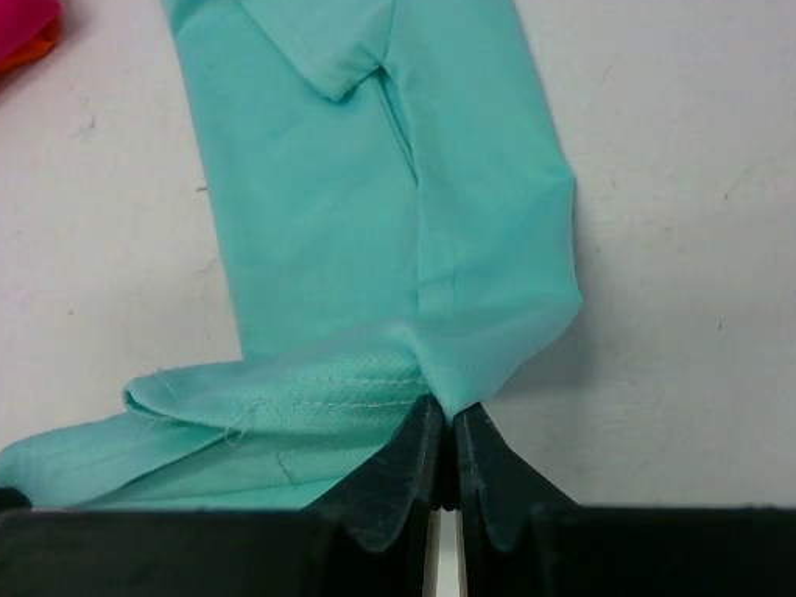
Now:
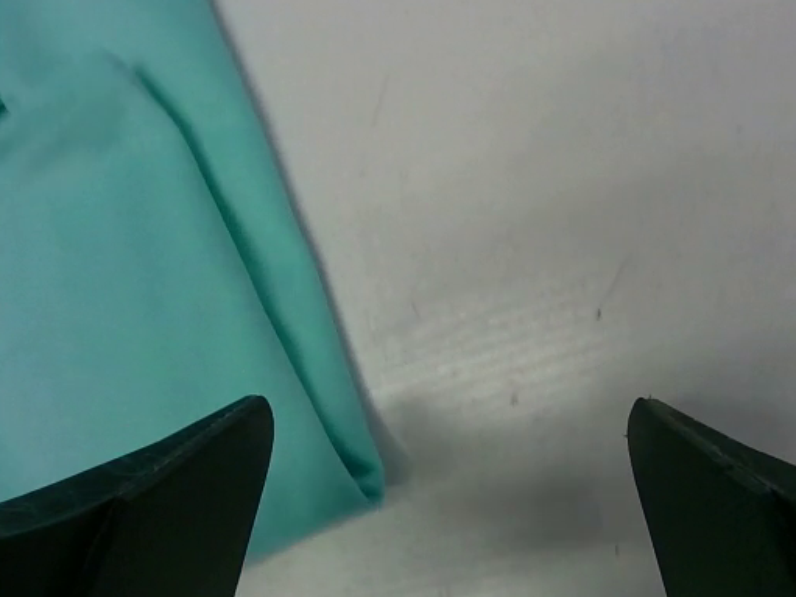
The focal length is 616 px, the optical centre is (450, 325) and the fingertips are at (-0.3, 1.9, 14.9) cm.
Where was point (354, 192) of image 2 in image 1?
[585, 115]
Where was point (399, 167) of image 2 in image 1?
[616, 105]
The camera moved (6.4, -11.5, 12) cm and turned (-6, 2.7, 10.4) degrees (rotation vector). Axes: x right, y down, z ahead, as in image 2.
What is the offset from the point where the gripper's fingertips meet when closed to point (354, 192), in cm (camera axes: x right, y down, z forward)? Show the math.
In image 1: (585, 115)
Lens distortion: small
With the camera's turn undone = (585, 115) rotated by (6, -2.7, -10.4) degrees = (513, 23)
Shift in y = 23 - 192 = -169 px
Pixels from centre = 23 - 325 = -302 px
Depth = (focal length · move down - pixels from centre · move ahead) / shift = (616 · (-11.5) - (-302) · 12) / (-169) = (-7084 - (-3624)) / (-169) = -3460 / (-169) = 20.5 cm
Right of the camera = (x - centre x) · depth / focal length = (354 - 450) · 20.5 / 616 = -3.2 cm
Down from the camera = (y - centre y) · depth / focal length = (192 - 325) · 20.5 / 616 = -4.4 cm
Offset = (right, down, depth) - fingertips = (-3.2, -4.4, 20.5) - (-0.3, 1.9, 14.9) = (-2.9, -6.3, 5.6) cm
Would the fingertips close on that exact spot? no
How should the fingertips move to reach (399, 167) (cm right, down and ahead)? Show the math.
In image 1: (616, 105)
Lens distortion: small
With the camera's turn undone = (616, 105) rotated by (6, -2.7, -10.4) degrees = (543, 7)
Shift in y = 7 - 167 = -160 px
Pixels from centre = 7 - 325 = -318 px
Depth = (focal length · move down - pixels from centre · move ahead) / shift = (616 · (-11.5) - (-318) · 12) / (-160) = (-7084 - (-3816)) / (-160) = -3268 / (-160) = 20.4 cm
Right of the camera = (x - centre x) · depth / focal length = (399 - 450) · 20.4 / 616 = -1.7 cm
Down from the camera = (y - centre y) · depth / focal length = (167 - 325) · 20.4 / 616 = -5.2 cm
Offset = (right, down, depth) - fingertips = (-1.7, -5.2, 20.4) - (-0.3, 1.9, 14.9) = (-1.4, -7.1, 5.5) cm
Would the fingertips close on that exact spot? no
